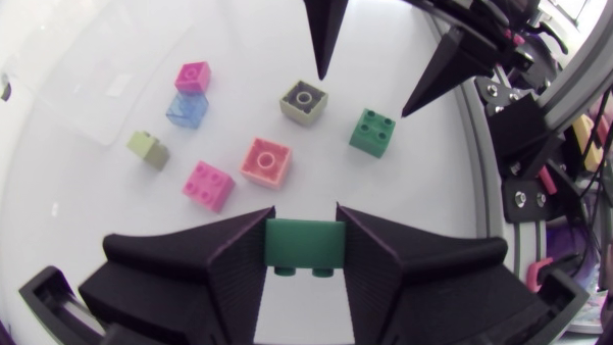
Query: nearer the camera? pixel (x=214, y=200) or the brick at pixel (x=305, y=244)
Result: The brick at pixel (x=305, y=244)
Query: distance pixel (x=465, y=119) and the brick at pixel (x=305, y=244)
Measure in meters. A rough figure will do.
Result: 0.23 meters
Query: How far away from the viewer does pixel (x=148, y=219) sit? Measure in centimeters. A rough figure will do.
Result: 18 centimeters
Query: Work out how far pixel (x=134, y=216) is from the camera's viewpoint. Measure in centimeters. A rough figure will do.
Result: 18 centimeters
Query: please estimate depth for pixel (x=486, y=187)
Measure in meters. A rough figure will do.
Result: 0.17 meters
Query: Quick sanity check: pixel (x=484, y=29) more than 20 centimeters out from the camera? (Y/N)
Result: N
